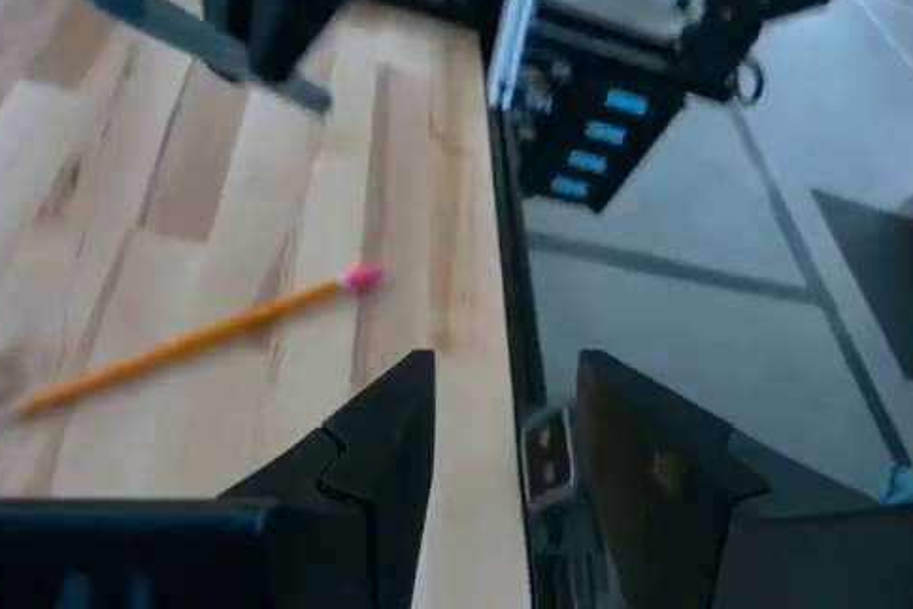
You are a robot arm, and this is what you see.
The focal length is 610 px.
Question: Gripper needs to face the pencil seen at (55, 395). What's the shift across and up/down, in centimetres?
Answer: 19.2 cm to the left; 8.8 cm down.

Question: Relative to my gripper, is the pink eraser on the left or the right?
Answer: Left.

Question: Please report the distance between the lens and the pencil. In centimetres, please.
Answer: 27.2 cm.

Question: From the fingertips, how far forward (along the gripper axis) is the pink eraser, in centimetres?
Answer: 24.1 cm.

